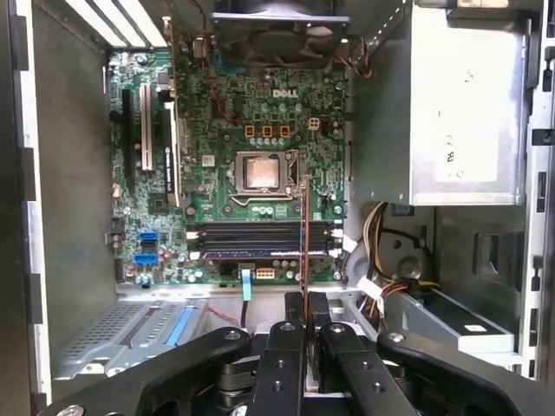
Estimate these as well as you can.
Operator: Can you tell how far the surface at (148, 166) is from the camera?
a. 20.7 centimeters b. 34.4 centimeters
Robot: b. 34.4 centimeters
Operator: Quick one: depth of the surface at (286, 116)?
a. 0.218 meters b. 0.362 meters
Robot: b. 0.362 meters
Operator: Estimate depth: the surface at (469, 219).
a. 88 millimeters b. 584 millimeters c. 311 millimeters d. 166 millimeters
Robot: c. 311 millimeters
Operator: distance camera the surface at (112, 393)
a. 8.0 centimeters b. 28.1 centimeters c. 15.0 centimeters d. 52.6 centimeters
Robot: a. 8.0 centimeters
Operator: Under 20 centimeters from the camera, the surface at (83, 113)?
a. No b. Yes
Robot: a. No
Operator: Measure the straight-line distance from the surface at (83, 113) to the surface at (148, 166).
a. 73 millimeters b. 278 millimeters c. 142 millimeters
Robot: a. 73 millimeters
